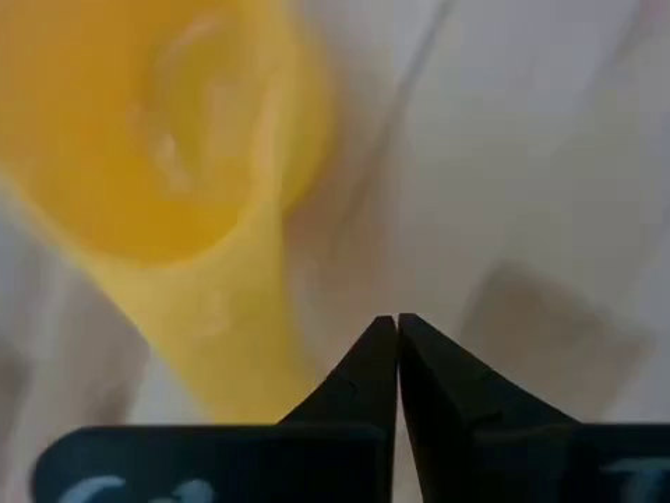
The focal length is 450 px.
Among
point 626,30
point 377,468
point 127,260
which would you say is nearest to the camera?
point 377,468

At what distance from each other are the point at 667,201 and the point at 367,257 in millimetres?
78

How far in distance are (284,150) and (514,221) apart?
0.219 feet

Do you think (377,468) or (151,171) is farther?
(151,171)

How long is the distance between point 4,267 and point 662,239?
0.22m

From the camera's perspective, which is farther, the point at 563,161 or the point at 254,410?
the point at 254,410

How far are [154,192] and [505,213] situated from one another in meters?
0.10

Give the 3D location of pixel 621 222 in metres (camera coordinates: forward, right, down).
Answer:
(0.112, 0.073, -0.007)

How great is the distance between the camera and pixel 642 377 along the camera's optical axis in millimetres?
116

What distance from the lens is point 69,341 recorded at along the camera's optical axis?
17.1 cm

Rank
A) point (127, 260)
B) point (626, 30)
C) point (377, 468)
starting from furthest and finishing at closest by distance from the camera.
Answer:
point (127, 260) → point (626, 30) → point (377, 468)

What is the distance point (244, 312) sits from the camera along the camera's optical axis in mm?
137

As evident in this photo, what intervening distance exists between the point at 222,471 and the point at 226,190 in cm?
11.0

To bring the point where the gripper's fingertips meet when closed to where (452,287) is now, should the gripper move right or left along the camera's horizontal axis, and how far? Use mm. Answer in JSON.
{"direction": "right", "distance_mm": 19}

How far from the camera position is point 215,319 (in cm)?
13.6

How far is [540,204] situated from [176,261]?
3.99 inches

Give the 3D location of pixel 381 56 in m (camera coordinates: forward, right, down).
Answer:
(0.123, 0.013, -0.053)

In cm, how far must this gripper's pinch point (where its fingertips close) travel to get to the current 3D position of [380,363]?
3.3

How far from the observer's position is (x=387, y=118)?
0.409 feet

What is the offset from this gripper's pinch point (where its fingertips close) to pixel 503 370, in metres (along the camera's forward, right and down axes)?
(0.017, 0.033, 0.014)

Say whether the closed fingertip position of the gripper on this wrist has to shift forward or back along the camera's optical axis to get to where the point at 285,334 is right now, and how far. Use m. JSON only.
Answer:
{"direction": "forward", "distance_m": 0.031}

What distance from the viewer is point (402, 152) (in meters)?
0.12

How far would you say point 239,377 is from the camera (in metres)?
0.14

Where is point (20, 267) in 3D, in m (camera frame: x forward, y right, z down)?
(0.172, -0.117, 0.006)

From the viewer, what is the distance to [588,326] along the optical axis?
4.63 inches

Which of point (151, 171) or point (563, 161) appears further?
point (151, 171)

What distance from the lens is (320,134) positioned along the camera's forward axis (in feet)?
0.43
